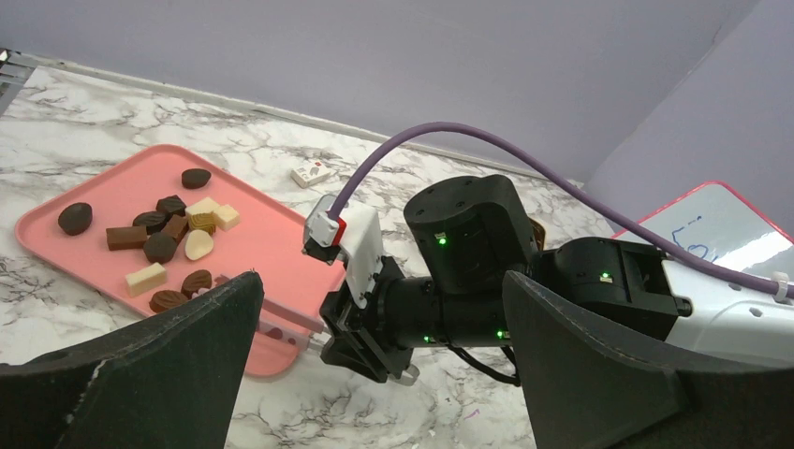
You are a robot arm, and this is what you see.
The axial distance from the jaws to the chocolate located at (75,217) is 196 millimetres.
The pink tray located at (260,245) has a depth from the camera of 508 millimetres.
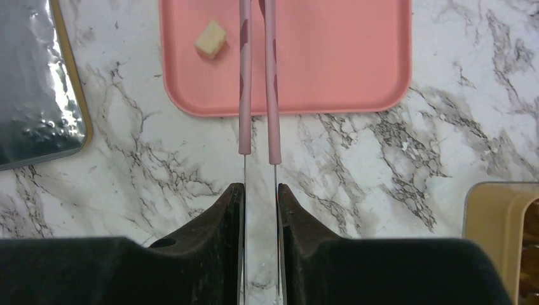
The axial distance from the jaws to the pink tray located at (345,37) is 163 millimetres.
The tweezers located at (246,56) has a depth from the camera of 133 millimetres.
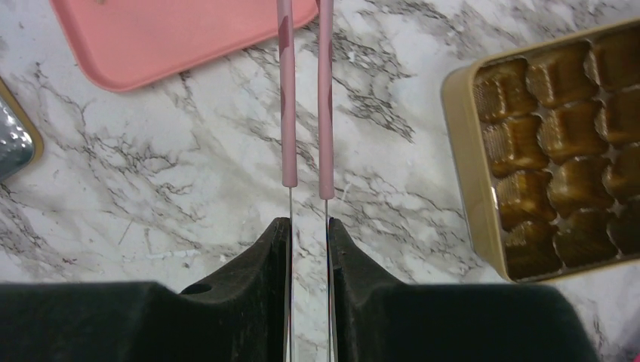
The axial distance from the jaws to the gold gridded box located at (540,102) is 118 millimetres.
